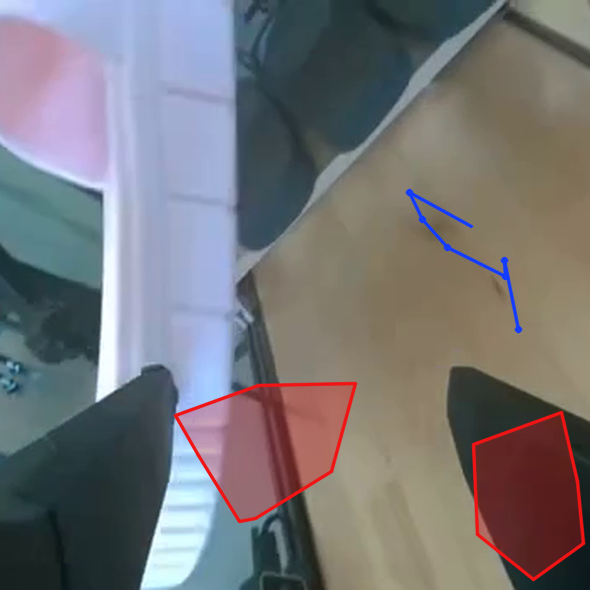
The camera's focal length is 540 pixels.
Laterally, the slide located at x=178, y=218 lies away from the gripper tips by 0.032 meters left.
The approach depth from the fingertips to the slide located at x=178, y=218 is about 0.024 meters.
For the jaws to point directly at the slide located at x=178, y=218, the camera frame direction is up.
